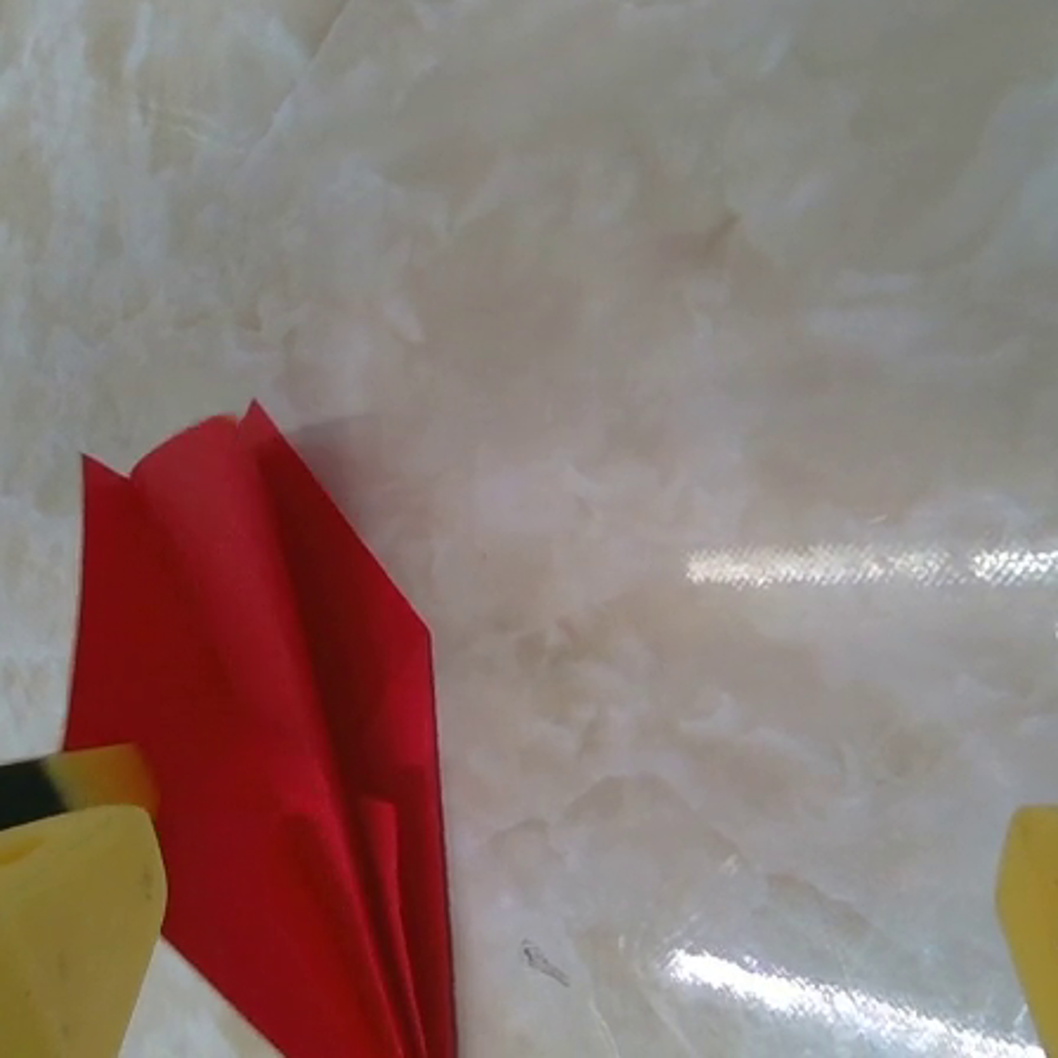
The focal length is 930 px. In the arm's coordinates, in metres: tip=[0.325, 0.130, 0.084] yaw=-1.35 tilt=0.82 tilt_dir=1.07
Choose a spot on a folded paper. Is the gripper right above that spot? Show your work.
Folded paper: pixel (270, 704)
Spot straight below the gripper: (869, 735)
Error right in the image ≈ -0.142 m
Error up in the image ≈ -0.006 m (measured parallel to the ground, though from here the point appears above the landing spot)
Image right, in the arm's axes = (cos(yaw), sin(yaw)) = (cos(-1.35), sin(-1.35)) = (0.219, -0.976)
Image up, in the arm's axes = (-sin(yaw), cos(yaw)) = (0.976, 0.219)
Move = error right · image right + error up · image up = -0.142 · (0.219, -0.976) + (-0.006) · (0.976, 0.219) = (-0.037, 0.137) m
New position = tip + move = (0.325, 0.130) + (-0.037, 0.137) = (0.288, 0.267) m
Distance to move = √((-0.037)² + 0.137²) = 0.142 m
Lined up (within 0.02 m)? 0.142 ≥ 0.02, so no
